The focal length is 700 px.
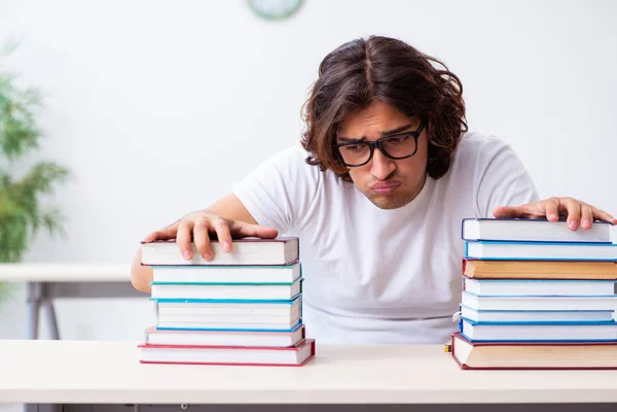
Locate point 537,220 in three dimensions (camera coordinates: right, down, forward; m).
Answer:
(0.34, 0.02, 1.04)

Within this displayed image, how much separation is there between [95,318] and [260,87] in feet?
5.71

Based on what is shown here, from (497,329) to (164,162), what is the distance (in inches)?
132

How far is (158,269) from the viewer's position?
108cm

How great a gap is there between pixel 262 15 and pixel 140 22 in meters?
0.72

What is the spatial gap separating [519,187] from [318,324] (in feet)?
1.83

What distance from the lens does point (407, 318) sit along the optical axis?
5.18ft

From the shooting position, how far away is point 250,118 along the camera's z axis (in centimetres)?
412

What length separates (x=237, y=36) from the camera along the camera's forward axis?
13.5 feet

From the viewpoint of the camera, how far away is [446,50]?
157 inches

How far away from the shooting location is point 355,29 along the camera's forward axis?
13.3 ft

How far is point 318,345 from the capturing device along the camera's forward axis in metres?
1.24

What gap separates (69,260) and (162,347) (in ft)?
11.2

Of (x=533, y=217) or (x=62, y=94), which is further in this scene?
(x=62, y=94)

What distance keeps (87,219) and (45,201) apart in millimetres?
277

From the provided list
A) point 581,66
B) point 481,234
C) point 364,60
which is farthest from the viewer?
point 581,66

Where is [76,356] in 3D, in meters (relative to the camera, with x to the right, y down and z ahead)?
(-0.37, 0.24, 1.14)

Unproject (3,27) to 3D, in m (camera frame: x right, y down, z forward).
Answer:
(-1.82, -1.07, 4.21)

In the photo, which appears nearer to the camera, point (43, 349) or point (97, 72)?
point (43, 349)

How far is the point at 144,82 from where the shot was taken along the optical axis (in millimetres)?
4172

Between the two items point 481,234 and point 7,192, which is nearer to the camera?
point 481,234

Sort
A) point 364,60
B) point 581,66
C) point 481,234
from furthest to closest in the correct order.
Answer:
point 581,66, point 364,60, point 481,234

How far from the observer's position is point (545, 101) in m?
3.98
